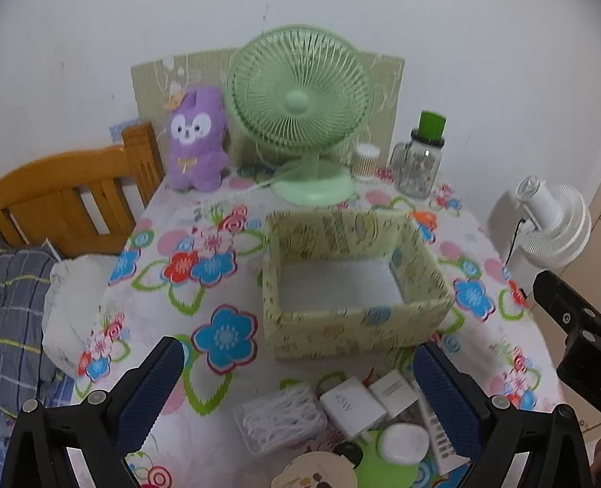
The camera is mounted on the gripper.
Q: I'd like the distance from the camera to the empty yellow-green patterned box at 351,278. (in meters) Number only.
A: 0.380
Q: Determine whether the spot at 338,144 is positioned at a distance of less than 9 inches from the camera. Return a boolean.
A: false
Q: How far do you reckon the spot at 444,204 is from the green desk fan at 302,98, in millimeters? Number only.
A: 396
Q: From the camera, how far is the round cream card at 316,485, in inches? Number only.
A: 7.2
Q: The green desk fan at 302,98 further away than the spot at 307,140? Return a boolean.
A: false
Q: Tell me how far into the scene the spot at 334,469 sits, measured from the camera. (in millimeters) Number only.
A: 193
